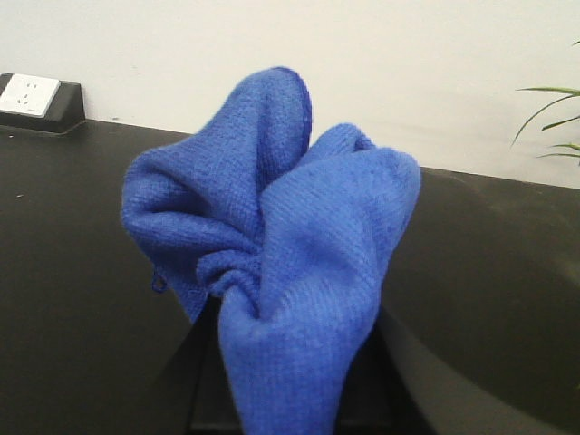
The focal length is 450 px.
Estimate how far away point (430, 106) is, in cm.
83.3
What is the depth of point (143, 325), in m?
0.430
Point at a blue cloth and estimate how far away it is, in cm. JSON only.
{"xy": [265, 222], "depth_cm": 9.9}
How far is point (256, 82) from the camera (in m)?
0.119
